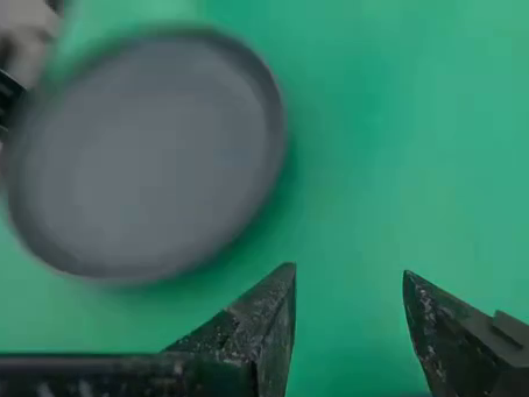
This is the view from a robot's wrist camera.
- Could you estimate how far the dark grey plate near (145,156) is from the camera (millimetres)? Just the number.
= 261
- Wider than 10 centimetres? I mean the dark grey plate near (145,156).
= yes
